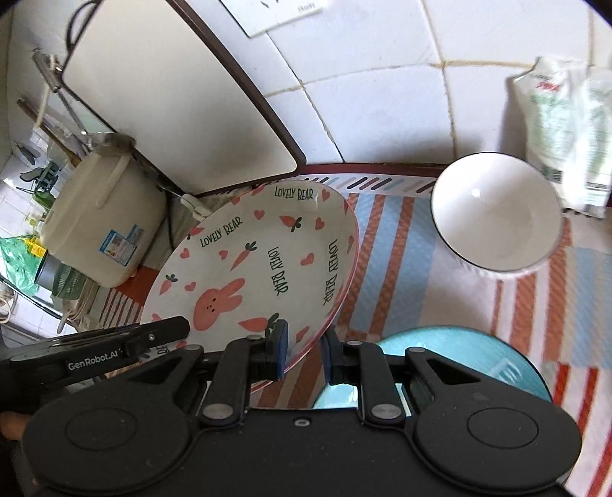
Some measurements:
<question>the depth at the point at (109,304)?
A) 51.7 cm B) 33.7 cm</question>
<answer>A)</answer>
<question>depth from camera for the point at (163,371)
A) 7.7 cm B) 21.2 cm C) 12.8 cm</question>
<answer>A)</answer>
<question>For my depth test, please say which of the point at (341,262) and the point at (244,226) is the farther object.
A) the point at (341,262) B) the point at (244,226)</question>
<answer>B)</answer>
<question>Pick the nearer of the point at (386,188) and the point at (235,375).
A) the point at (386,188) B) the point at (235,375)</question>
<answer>B)</answer>
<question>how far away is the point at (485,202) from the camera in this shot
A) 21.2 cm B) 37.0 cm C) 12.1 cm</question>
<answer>A)</answer>
